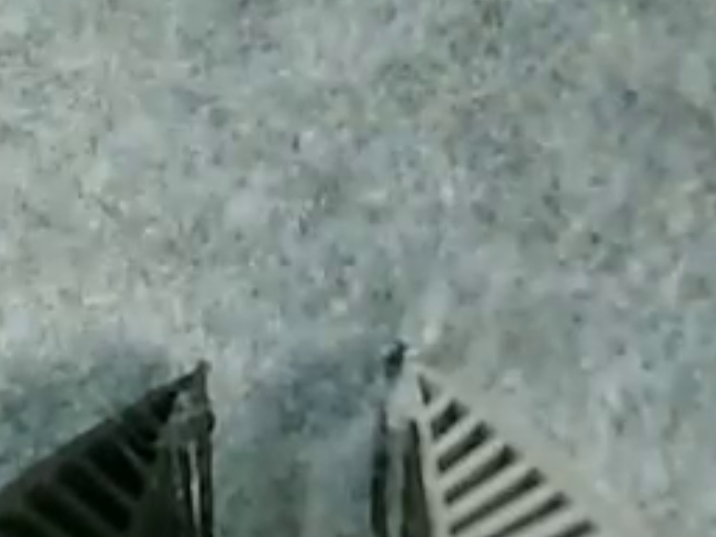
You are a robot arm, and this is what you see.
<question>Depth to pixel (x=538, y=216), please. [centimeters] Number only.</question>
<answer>12.0</answer>
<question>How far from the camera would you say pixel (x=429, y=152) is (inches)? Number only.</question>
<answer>4.8</answer>
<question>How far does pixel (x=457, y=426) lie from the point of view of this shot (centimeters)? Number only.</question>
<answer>10.8</answer>
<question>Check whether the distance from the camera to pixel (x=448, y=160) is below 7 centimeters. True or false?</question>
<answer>false</answer>
